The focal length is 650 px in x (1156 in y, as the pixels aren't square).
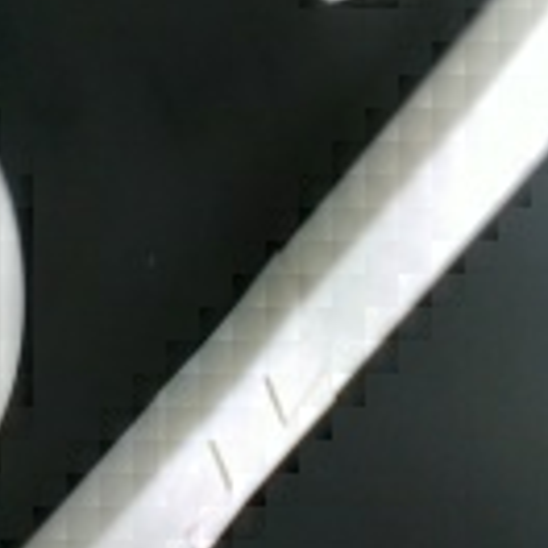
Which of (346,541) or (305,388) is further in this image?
(346,541)

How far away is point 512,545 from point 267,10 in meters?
0.152

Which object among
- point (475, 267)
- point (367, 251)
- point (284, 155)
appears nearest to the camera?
point (367, 251)

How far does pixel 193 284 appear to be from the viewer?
0.218m

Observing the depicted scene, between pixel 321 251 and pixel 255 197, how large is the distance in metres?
0.026

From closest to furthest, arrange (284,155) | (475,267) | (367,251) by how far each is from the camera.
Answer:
(367,251), (284,155), (475,267)

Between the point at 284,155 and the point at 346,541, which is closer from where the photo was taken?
the point at 284,155

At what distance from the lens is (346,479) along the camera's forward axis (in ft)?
0.796

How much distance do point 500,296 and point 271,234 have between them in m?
0.086

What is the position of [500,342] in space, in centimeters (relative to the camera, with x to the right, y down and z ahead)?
(8.2, 1.4, 24.5)

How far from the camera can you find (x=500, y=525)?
259 mm

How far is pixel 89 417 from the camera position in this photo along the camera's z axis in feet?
0.716

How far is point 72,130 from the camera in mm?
201

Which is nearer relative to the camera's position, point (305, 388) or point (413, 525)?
point (305, 388)

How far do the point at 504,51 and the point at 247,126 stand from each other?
0.260 ft

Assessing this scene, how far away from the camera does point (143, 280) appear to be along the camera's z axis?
0.701ft

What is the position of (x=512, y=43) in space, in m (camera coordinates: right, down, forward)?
(0.071, -0.039, 0.199)

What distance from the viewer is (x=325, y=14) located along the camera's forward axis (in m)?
0.211

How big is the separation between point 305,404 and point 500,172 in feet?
0.230

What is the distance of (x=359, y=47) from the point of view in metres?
0.215

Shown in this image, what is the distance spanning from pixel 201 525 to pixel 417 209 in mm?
84

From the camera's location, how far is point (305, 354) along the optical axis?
19.7cm

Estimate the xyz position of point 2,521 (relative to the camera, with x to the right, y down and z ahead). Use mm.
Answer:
(-91, 47, 218)
